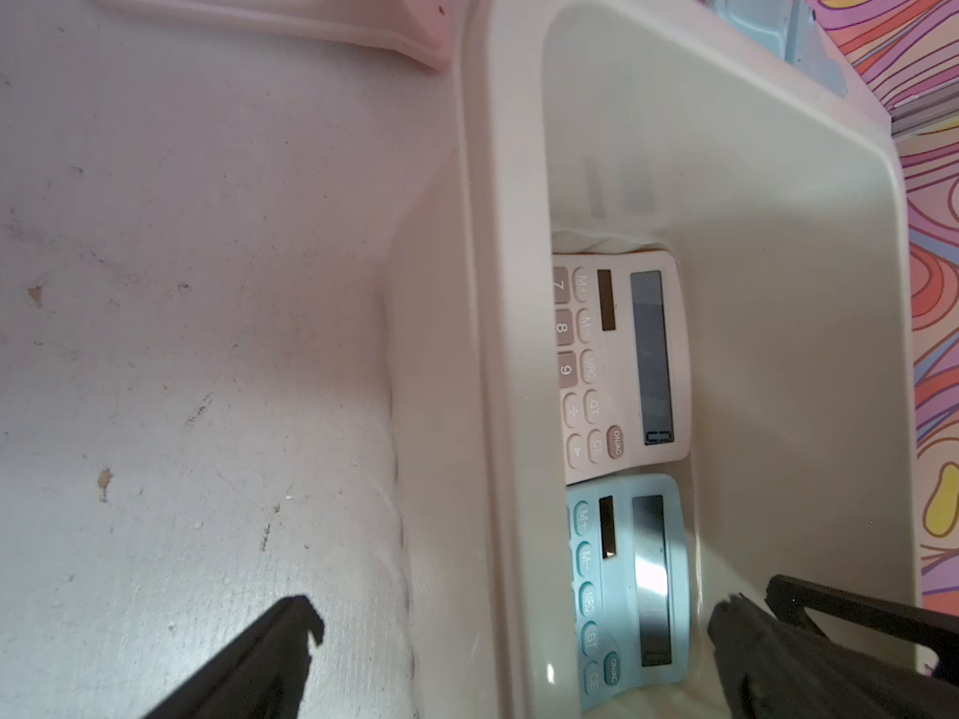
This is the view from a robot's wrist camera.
(1) From the camera, how far is the pink calculator at (619, 361) (cm)?
Solution: 24.4 cm
(2) Please report the left/right offset of the pink calculator at (619, 361) from the gripper. In cm, please.
Solution: right 6.1 cm
